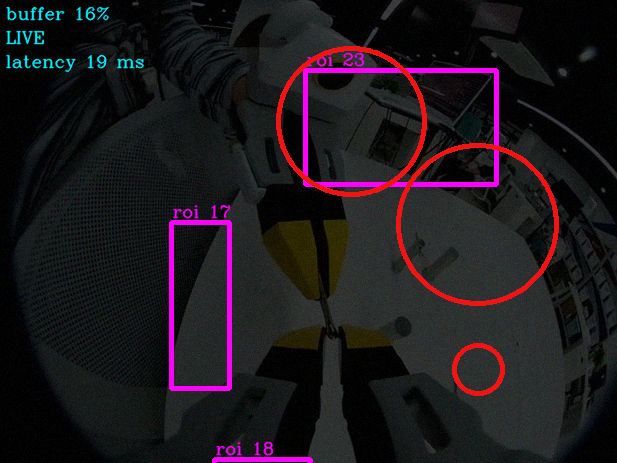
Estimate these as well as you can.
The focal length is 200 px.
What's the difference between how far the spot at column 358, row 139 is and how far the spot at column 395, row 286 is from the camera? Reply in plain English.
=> Compared with the spot at column 395, row 286, the spot at column 358, row 139 is farther from the lens by 1.544 m.
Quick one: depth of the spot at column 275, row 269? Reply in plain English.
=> The distance between the lens and the spot at column 275, row 269 is 0.226 m.
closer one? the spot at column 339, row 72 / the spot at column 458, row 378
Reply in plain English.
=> Between the spot at column 339, row 72 and the spot at column 458, row 378, the one closer to the camera is the spot at column 339, row 72.
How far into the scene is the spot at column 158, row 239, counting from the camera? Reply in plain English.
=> The spot at column 158, row 239 has a depth from the camera of 0.164 m.
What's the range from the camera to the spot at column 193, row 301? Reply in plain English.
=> From the lens, the spot at column 193, row 301 is about 0.172 m away.
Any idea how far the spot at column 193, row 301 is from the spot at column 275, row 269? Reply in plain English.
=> As the crow flies, the spot at column 193, row 301 to the spot at column 275, row 269 is 0.100 m.
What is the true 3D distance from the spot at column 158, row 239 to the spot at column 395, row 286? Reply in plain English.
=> Measured point to point, the spot at column 158, row 239 and the spot at column 395, row 286 are 0.293 m apart.
